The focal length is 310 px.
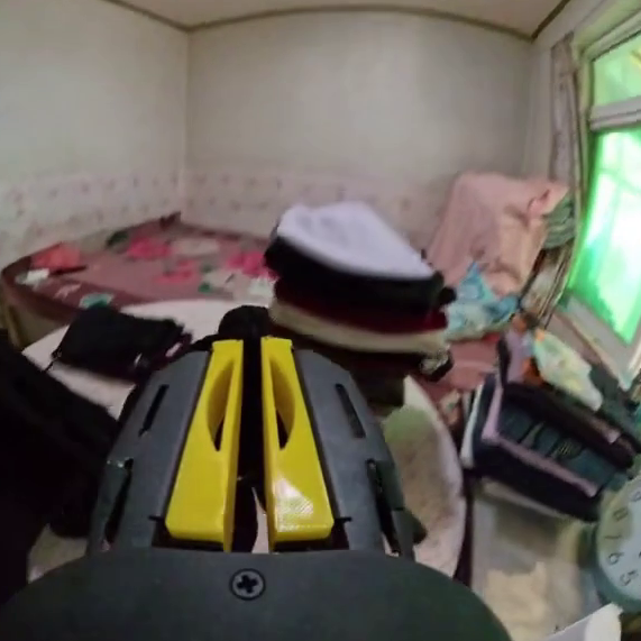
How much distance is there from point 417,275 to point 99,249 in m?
2.375

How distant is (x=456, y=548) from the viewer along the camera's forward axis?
50.7 centimetres

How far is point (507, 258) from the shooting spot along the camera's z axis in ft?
5.322

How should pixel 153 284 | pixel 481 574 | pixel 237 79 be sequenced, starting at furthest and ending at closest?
pixel 237 79
pixel 153 284
pixel 481 574

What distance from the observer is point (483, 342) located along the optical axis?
62.05 inches

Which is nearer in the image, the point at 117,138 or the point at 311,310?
the point at 311,310

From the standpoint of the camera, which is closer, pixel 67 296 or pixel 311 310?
pixel 311 310

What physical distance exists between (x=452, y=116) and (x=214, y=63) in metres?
2.123

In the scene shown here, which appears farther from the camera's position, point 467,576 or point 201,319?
point 201,319

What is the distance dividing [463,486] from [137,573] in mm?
797

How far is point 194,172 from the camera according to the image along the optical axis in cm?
276.5

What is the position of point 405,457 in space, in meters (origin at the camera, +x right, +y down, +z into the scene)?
(0.216, 0.319, 0.710)

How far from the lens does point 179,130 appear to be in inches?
100.39

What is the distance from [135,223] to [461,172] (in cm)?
279.3

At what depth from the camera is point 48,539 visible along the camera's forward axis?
30.9cm

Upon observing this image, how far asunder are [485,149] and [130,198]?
9.737 feet

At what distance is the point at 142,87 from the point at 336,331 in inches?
112.55

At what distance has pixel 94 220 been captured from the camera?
6.418ft

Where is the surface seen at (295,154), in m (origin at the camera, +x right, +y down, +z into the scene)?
(-0.158, -1.440, 2.543)

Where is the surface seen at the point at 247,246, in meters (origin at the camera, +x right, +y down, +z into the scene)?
(-0.573, -0.604, 2.457)

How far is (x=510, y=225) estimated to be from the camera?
158.7 cm

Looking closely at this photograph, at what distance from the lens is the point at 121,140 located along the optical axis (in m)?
1.982

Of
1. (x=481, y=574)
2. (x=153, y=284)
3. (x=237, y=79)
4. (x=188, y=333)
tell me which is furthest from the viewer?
(x=237, y=79)
